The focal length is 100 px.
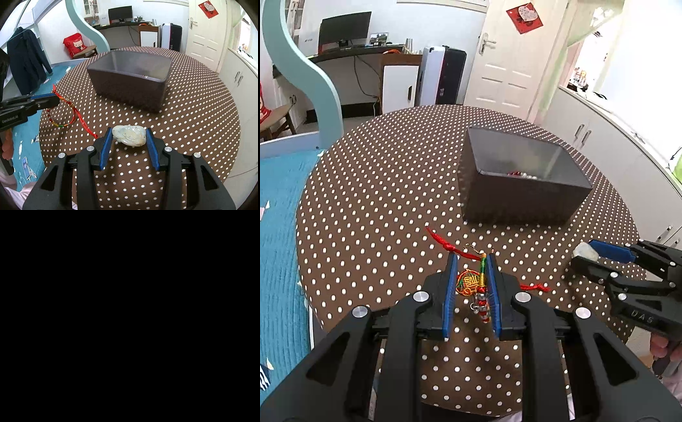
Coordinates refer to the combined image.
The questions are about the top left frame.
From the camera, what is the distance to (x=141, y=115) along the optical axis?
17.0cm

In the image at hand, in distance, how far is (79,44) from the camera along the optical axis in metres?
1.408

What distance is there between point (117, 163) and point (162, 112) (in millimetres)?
112

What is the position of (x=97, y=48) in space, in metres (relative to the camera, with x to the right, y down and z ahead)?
(-0.621, -1.102, 1.646)

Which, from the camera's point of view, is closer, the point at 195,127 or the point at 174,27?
the point at 195,127

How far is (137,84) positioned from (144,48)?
342mm

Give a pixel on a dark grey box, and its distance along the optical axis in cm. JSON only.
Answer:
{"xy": [129, 90], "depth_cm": 15.7}

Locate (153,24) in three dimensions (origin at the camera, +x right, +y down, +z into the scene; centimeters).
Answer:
(47.5, -155.8, 139.8)

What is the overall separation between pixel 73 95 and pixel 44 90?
37.36 inches

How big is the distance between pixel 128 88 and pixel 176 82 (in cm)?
13.6

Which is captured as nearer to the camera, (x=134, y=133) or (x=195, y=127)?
(x=134, y=133)

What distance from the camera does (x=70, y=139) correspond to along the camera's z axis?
0.479 ft

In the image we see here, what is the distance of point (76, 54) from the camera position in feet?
4.613

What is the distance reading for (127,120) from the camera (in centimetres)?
16.6

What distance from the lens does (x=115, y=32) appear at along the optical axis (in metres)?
1.840

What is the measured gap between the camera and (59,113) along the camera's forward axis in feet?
0.616

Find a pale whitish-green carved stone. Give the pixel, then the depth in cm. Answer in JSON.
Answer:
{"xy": [129, 135], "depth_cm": 11.5}

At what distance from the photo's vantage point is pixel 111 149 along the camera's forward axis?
5.25 inches

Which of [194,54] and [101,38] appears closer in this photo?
[101,38]
